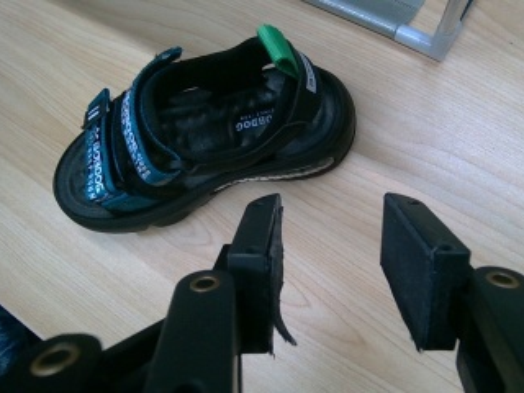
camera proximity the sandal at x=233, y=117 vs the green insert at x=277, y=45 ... The green insert.
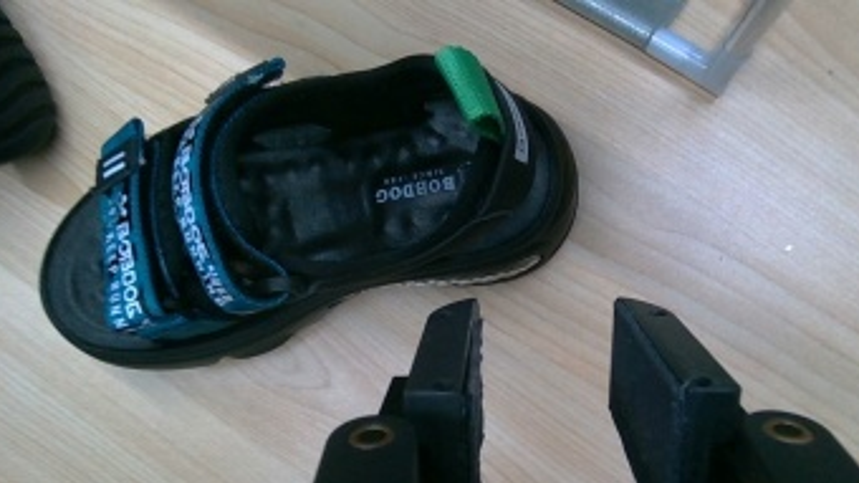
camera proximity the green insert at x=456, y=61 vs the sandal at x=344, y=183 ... The green insert.
